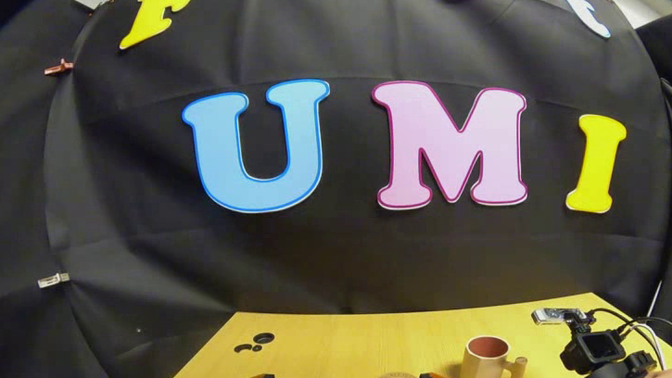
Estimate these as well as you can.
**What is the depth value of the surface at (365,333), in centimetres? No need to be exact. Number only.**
63

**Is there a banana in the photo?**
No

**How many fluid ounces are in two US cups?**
There are 16 US fluid ounces in two US cups.

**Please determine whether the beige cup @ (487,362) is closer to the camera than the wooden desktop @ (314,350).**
Yep

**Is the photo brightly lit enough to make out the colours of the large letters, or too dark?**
Bright enough

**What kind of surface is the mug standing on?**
A light wooden tabletop

